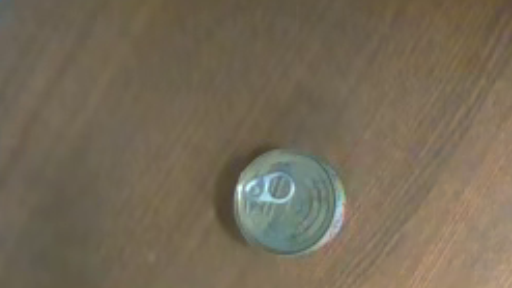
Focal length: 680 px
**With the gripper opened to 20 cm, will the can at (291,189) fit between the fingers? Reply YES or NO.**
YES

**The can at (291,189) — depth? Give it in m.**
0.475

